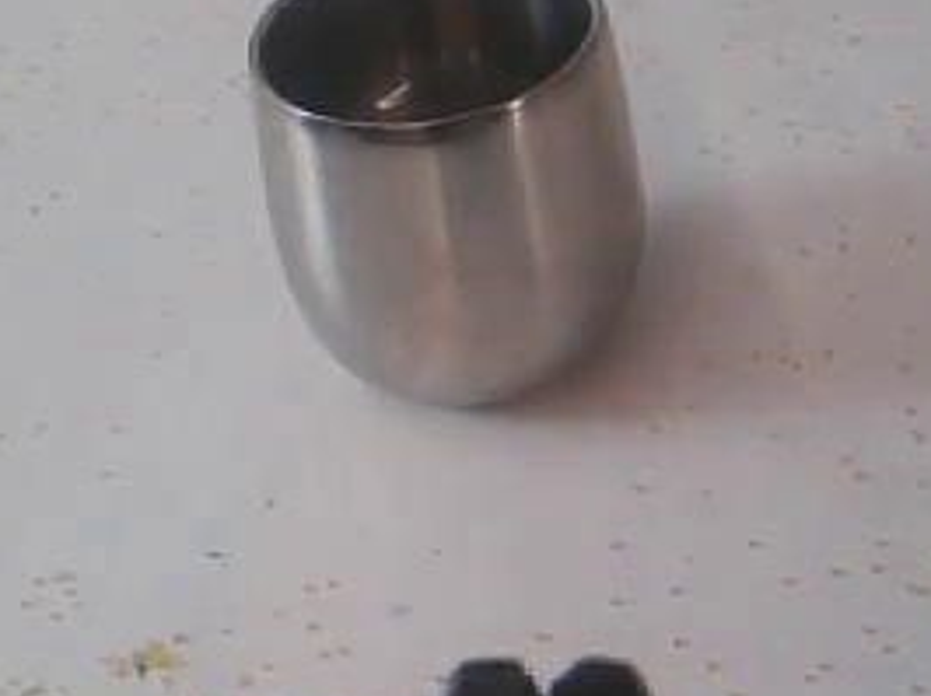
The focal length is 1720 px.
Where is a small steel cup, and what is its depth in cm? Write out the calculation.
Pixel: (449, 169)
Edges: (272, 207), (632, 135)
Span in the image = sqrt((632 - 272)**2 + (207 - 135)**2) = 367 px
Physical span ~ 7.1 cm
Depth = focal length * physical span / span in the image = 1720 * 7.1 / 367 = 33.3 cm
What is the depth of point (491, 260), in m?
0.321
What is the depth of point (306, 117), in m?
0.304
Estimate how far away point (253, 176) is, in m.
0.423
